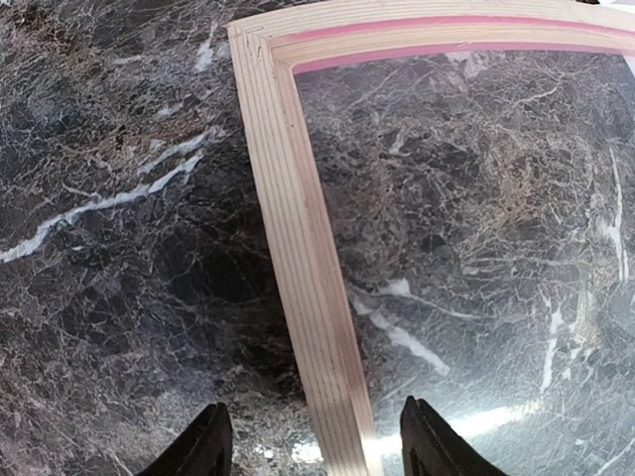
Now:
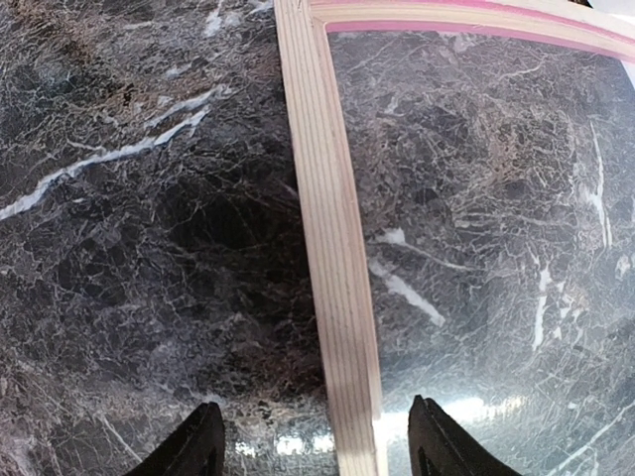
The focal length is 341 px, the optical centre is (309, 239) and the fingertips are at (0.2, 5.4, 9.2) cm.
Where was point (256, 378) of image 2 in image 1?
[259, 425]
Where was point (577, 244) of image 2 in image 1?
[592, 282]
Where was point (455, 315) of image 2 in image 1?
[461, 364]
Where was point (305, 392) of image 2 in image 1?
[307, 439]
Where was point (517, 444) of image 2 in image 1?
out of view
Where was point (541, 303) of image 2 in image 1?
[551, 346]
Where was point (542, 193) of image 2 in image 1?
[556, 231]
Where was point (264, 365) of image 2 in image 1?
[267, 414]
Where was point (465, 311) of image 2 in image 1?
[471, 360]
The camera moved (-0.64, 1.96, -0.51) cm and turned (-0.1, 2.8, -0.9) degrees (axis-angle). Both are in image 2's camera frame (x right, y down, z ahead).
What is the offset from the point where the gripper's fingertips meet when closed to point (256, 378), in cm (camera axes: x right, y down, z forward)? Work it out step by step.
In image 1: (259, 425)
Lens distortion: too large to triangulate
Depth ≈ 12.7 cm
Right of the camera ≈ -2.1 cm
Down from the camera ≈ 5.5 cm
From the fingertips = (right, down, depth) − fingertips = (-2.1, 5.5, 12.7) − (0.2, 5.4, 9.2) = (-2.3, 0.1, 3.5) cm
Would the fingertips close on that exact spot? no
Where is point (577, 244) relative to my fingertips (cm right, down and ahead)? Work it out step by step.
In image 1: (592, 282)
Lens distortion: too large to triangulate
Depth ≈ 13.4 cm
Right of the camera ≈ 13.5 cm
Down from the camera ≈ 0.3 cm
From the fingertips = (right, down, depth) − fingertips = (13.5, 0.3, 13.4) − (0.2, 5.4, 9.2) = (13.3, -5.1, 4.2) cm
Would the fingertips close on that exact spot? no
